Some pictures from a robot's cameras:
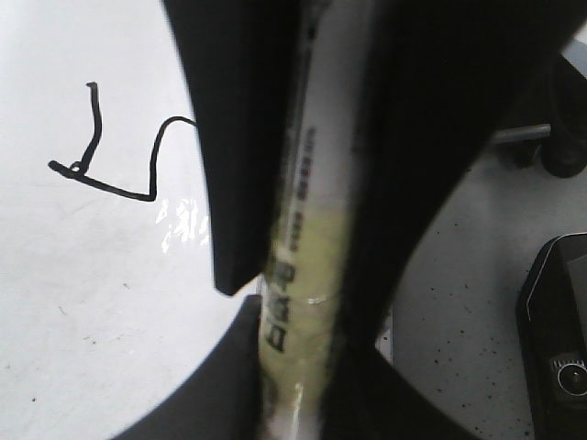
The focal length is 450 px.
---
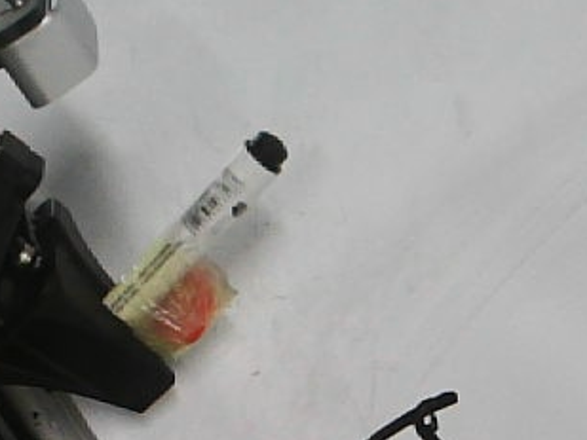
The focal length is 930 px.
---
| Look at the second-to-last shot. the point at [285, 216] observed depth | 6.9 cm |
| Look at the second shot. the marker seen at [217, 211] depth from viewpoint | 34.1 cm |
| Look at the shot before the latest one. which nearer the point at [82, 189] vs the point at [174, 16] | the point at [174, 16] |
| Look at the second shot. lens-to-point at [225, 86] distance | 39.0 cm |
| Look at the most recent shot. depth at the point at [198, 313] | 33.9 cm |
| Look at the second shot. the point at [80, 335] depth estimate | 31.2 cm |
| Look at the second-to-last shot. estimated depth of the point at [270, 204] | 7.6 cm |
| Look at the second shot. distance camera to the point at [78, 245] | 32.9 cm |
